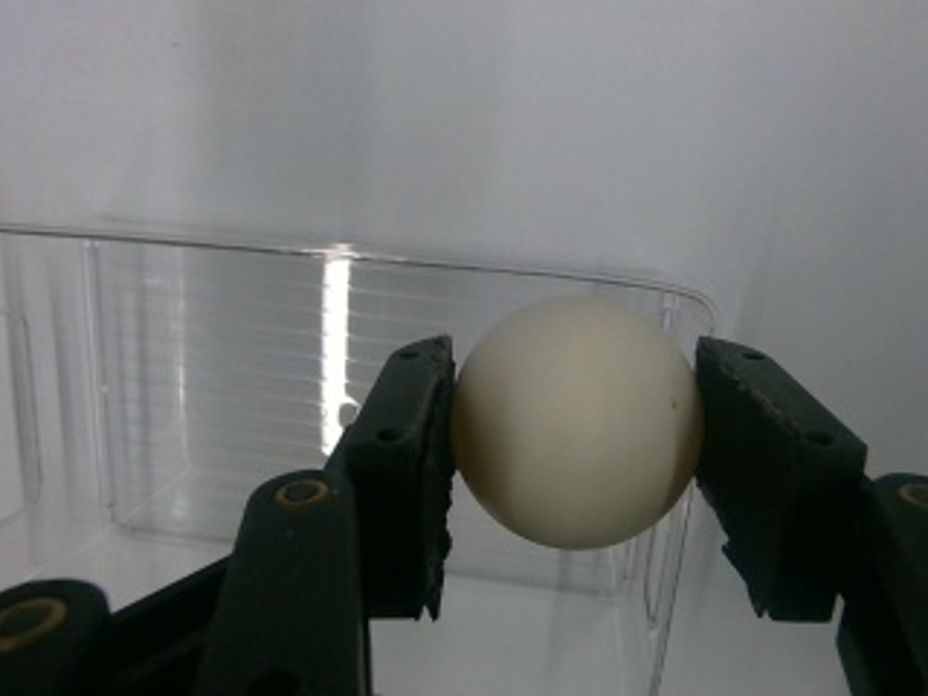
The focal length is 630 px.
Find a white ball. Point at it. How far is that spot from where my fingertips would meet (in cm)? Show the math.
Where the fingertips would meet: pixel (572, 390), depth: about 11.4 cm
White ball: pixel (575, 410), depth: about 8.0 cm
Ahead = object depth - fingertip depth = 8.0 - 11.4 = -3.4 cm
Right of the fingertips: about -0.2 cm
Down from the fingertips: about 0.0 cm
Total distance = sqrt(ahead^2 + right^2 + down^2) = sqrt((-3.4)^2 + (-0.2)^2 + 0.0^2) = 3.4 cm
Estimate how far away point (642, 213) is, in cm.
25.3
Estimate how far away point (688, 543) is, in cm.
28.7
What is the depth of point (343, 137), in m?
0.26
